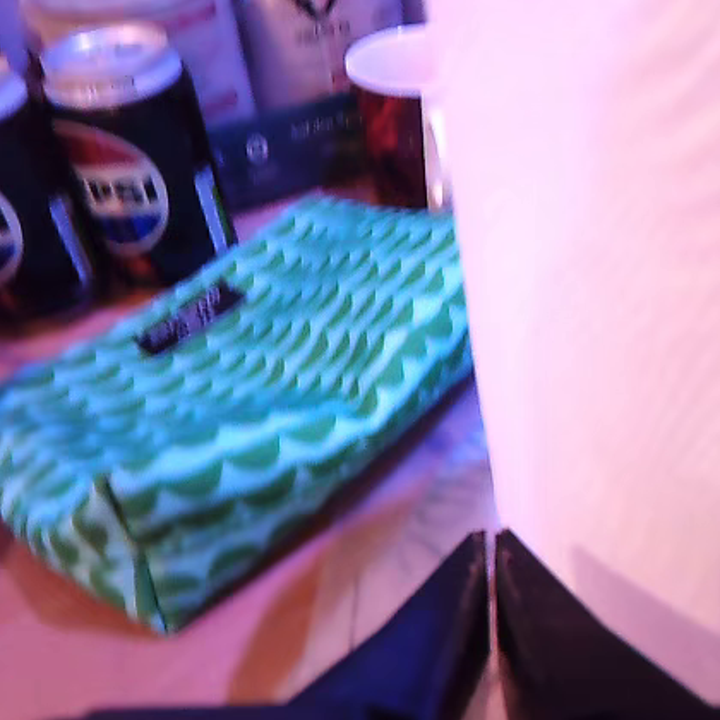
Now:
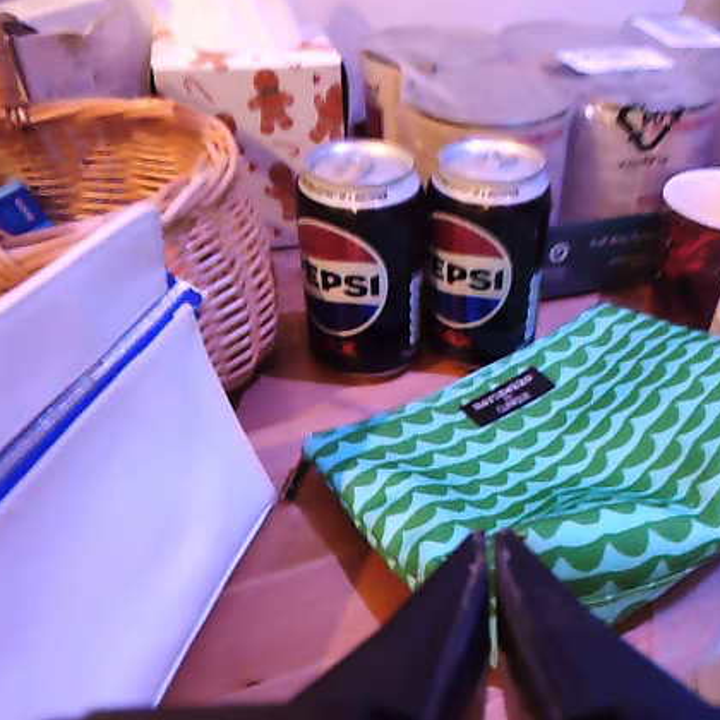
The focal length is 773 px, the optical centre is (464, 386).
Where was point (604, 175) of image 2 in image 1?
[286, 54]
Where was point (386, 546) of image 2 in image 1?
[7, 514]
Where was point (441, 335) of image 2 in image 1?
[119, 262]
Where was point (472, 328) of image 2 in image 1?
[148, 248]
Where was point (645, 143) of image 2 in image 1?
[317, 10]
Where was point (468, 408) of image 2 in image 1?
[143, 340]
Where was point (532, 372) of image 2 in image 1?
[221, 286]
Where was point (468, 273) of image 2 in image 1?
[113, 188]
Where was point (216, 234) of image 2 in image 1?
out of view
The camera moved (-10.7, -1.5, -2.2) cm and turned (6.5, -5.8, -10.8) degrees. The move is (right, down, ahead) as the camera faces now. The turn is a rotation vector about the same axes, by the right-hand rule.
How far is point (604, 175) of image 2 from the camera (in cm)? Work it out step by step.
Match in image 1: (286, 54)
Lens distortion: small
Without the rotation = (286, 54) rotated by (-6.5, 5.8, 10.8) degrees = (425, 138)
Shift in x = 425 − 604 = -179 px
Pixels from centre = 425 − 464 = -39 px
Depth = (focal length × move right − pixels from centre × move ahead) ÷ shift = (773 × (-10.7) − (-39) × (-2.2)) ÷ (-179) = (-8271.1 − 85.8) ÷ (-179) = -8356.9 ÷ (-179) = 46.7 cm
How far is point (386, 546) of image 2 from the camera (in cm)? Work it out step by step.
Match in image 1: (7, 514)
Lens distortion: small
Without the rotation = (7, 514) rotated by (-6.5, 5.8, 10.8) degrees = (76, 518)
Shift in x = 76 − 386 = -310 px
Pixels from centre = 76 − 464 = -388 px
Depth = (focal length × move right − pixels from centre × move ahead) ÷ shift = (773 × (-10.7) − (-388) × (-2.2)) ÷ (-310) = (-8271.1 − 853.6) ÷ (-310) = -9124.7 ÷ (-310) = 29.4 cm
